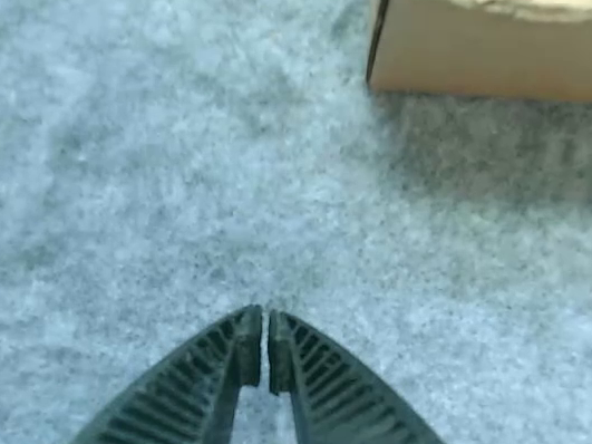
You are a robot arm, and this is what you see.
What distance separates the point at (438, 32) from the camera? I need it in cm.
11.0 centimeters.
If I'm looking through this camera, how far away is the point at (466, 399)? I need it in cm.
13.3 centimeters.
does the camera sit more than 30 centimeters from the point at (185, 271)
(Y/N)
N.
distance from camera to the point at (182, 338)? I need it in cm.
13.8 centimeters.
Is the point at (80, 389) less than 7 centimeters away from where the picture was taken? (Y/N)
N.
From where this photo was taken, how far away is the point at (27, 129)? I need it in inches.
5.8 inches.
